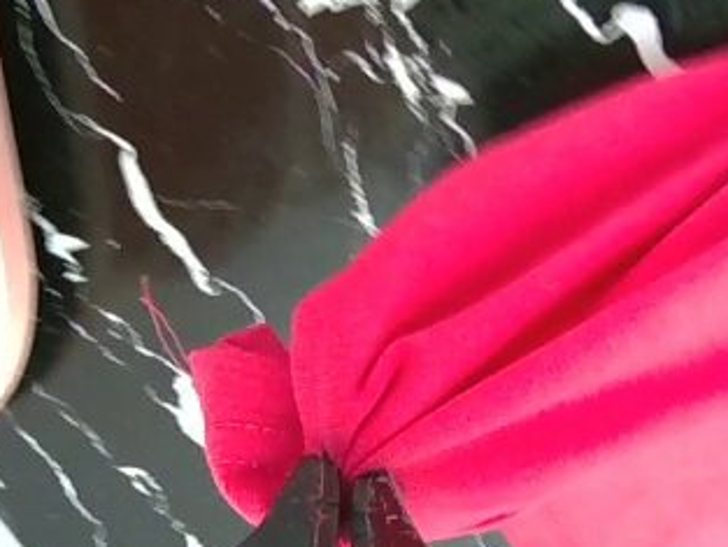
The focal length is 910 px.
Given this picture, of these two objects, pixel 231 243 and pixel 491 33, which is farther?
pixel 231 243

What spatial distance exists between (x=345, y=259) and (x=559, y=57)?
3.14 inches

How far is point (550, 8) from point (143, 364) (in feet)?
0.55

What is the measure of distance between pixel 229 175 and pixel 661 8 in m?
0.12

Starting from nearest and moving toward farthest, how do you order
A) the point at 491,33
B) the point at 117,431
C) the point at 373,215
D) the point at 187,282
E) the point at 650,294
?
the point at 650,294 < the point at 491,33 < the point at 373,215 < the point at 187,282 < the point at 117,431

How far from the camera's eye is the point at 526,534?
26.5cm

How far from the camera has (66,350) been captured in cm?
30.6

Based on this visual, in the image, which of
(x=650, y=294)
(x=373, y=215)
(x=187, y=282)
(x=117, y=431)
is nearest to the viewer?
(x=650, y=294)

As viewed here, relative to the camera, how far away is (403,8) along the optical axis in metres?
0.23

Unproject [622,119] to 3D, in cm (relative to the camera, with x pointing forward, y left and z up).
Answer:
(19.6, -5.5, 3.2)

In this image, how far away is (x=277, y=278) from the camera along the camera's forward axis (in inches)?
10.59

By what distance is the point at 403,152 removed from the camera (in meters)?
0.24

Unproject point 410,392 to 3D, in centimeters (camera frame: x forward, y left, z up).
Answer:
(16.4, -0.8, -2.2)

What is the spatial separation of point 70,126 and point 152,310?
6.1cm

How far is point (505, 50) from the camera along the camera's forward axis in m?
0.23

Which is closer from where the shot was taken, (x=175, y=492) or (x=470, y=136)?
(x=470, y=136)

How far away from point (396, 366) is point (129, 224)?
0.14 metres

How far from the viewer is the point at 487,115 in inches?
9.21

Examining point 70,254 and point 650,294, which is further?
point 70,254

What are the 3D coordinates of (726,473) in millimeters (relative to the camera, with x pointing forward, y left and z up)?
(237, -97, -53)

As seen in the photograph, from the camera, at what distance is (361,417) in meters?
0.16

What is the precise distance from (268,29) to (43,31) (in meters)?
0.07

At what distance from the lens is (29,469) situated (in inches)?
13.03
